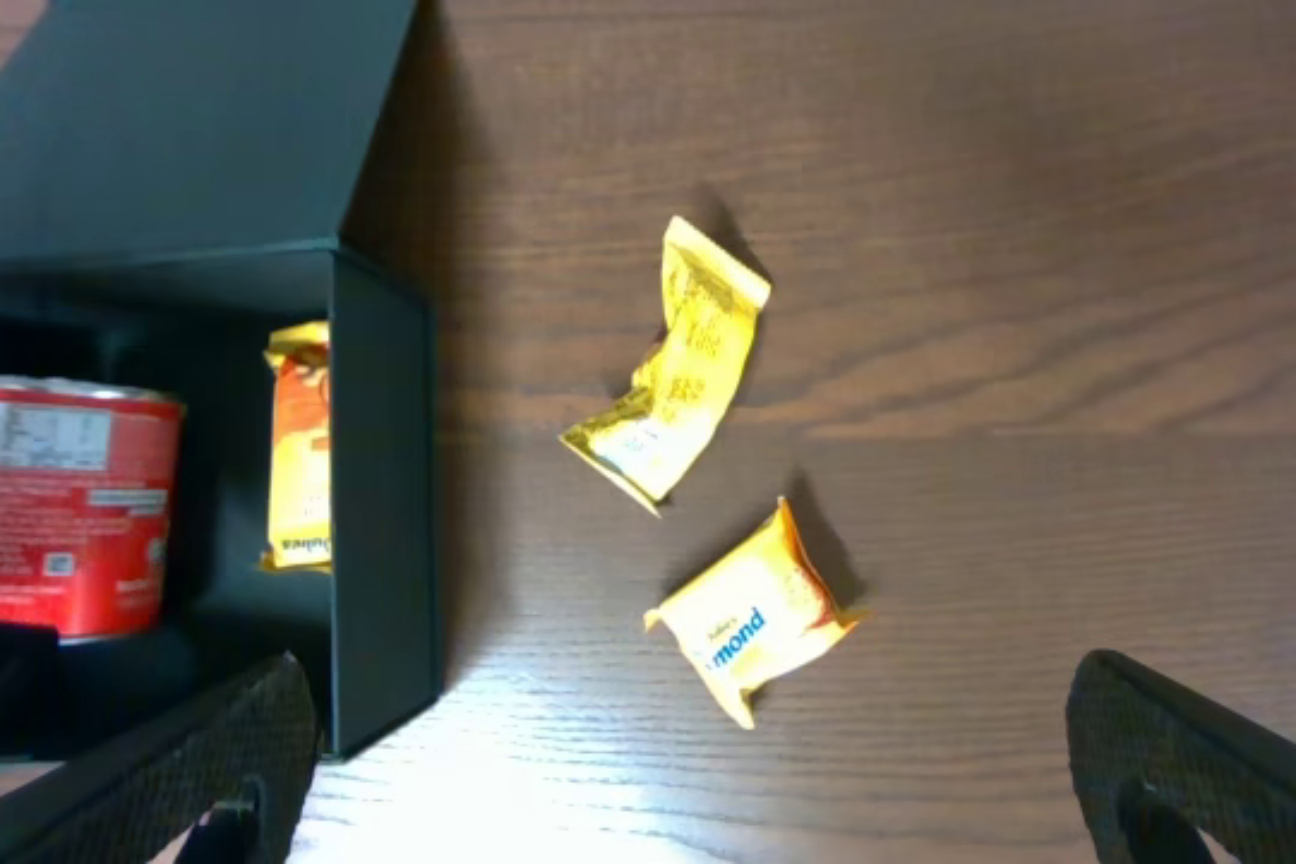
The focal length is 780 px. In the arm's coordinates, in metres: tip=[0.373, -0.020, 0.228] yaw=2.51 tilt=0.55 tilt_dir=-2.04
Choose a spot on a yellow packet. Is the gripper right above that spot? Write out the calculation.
Yellow packet: at (646, 435)
Spot straight below the gripper: (737, 577)
Gap right in the image ≈ -0.034 m
Gap up in the image ≈ 0.055 m
Image right, in the arm's axes = (cos(yaw), sin(yaw)) = (cos(2.51), sin(2.51)) = (-0.807, 0.590)
Image up, in the arm's axes = (-sin(yaw), cos(yaw)) = (-0.590, -0.807)
Move = gap right × image right + gap up × image up = -0.034 × (-0.807, 0.590) + 0.055 × (-0.590, -0.807) = (-0.005, -0.064) m
New position = tip + move = (0.373, -0.020) + (-0.005, -0.064) = (0.368, -0.084) m
Distance to move = √((-0.005)² + (-0.064)²) = 0.064 m
Lined up (within 0.02 m)? 0.064 ≥ 0.02, so no
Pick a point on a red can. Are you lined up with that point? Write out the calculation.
Red can: at (75, 440)
Spot straight below the gripper: (737, 577)
Gap right in the image ≈ -0.256 m
Gap up in the image ≈ 0.053 m
Image right, in the arm's axes = (cos(yaw), sin(yaw)) = (cos(2.51), sin(2.51)) = (-0.807, 0.590)
Image up, in the arm's axes = (-sin(yaw), cos(yaw)) = (-0.590, -0.807)
Move = gap right × image right + gap up × image up = -0.256 × (-0.807, 0.590) + 0.053 × (-0.590, -0.807) = (0.175, -0.194) m
New position = tip + move = (0.373, -0.020) + (0.175, -0.194) = (0.548, -0.214) m
Distance to move = √(0.175² + (-0.194)²) = 0.261 m
Lined up (within 0.02 m)? 0.261 ≥ 0.02, so no
